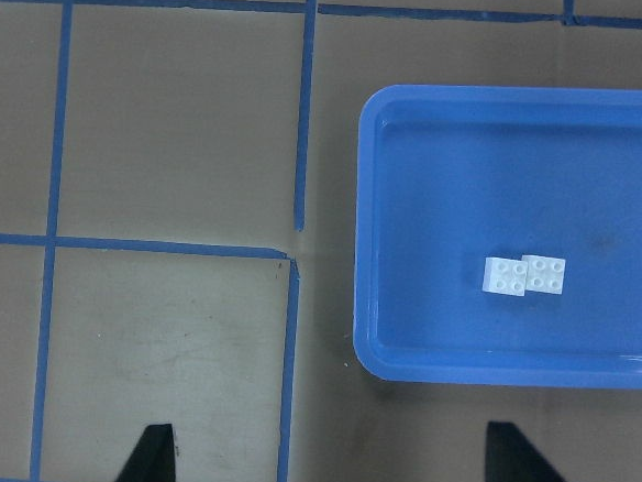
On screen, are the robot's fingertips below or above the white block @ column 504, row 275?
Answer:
Below
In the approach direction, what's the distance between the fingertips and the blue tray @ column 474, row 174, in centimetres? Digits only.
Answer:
33.9
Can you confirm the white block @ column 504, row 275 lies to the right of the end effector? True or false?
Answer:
True
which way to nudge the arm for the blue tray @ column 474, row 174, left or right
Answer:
right
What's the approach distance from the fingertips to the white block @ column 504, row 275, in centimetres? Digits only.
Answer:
30.9
